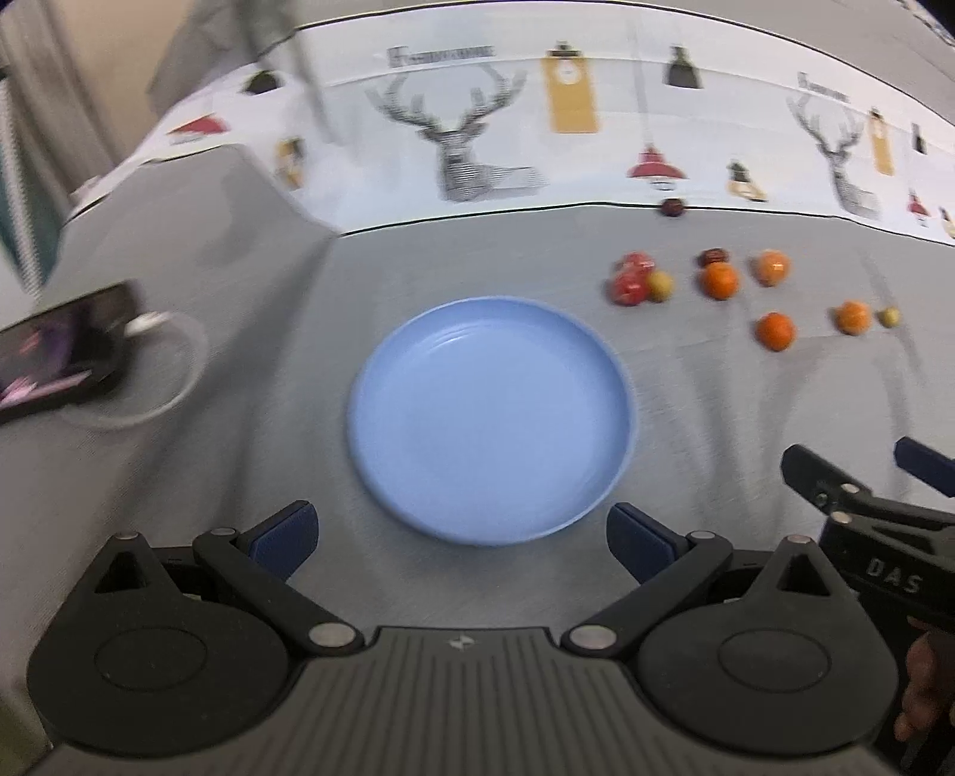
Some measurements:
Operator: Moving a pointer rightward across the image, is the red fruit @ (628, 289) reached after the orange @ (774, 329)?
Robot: no
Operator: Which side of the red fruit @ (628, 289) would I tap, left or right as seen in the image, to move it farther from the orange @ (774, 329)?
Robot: right
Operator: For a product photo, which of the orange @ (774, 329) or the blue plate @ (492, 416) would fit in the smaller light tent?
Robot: the orange
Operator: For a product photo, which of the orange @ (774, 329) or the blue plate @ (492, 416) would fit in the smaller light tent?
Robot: the orange
